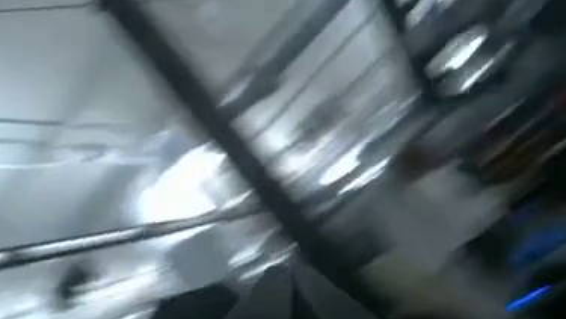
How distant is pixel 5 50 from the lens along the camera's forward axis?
2422mm

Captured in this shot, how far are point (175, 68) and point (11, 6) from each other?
2.240 meters

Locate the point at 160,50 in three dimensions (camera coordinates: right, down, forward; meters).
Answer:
(-0.129, -0.114, 0.515)

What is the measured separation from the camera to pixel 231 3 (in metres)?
3.409

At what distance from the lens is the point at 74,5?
254.2 centimetres

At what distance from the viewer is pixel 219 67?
3740mm

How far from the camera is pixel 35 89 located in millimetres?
2729

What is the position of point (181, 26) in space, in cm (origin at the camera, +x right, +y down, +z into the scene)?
(-67.1, -87.0, 324.7)

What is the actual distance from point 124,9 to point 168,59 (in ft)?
0.269

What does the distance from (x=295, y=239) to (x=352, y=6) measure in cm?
341.5

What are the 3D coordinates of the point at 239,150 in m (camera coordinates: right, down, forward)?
(-0.043, -0.008, 0.477)

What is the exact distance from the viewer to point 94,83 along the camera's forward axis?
303.0 centimetres

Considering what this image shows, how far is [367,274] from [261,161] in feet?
0.467

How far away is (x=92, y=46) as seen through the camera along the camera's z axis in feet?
9.256

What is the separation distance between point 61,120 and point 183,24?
3.295 feet

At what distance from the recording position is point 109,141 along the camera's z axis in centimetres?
351.7

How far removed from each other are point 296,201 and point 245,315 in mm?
376

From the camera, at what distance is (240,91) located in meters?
3.782
